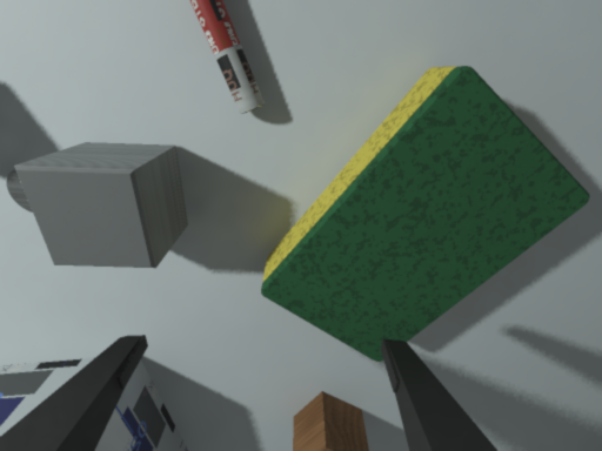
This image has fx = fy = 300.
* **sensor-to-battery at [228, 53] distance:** 4.2 inches.
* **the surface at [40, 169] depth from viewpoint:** 3.9 inches.
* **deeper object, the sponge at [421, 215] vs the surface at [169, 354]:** The surface at [169, 354].
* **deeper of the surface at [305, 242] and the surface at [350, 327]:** The surface at [350, 327].
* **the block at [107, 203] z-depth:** 4.0 inches.
